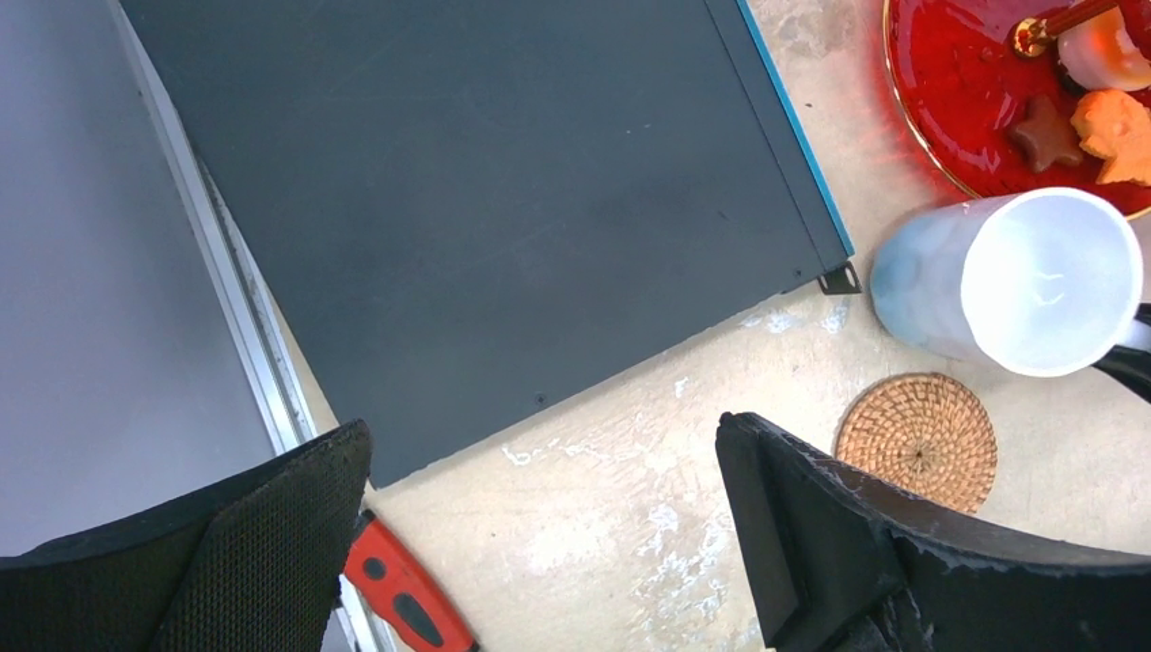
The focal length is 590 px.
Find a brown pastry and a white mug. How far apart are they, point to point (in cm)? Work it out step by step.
Brown pastry: pixel (1041, 132), depth ≈ 35.0 cm
White mug: pixel (1009, 272), depth ≈ 30.5 cm
Gap in the image plane ≈ 10.4 cm
Depth gap = 35.0 − 30.5 = 4.5 cm
Total distance = √(gap in the image plane² + depth gap²) = √(10.4² + 4.5²) = 11.3 cm
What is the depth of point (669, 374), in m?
0.36
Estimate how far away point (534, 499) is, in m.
0.35
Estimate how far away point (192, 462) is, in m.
0.31
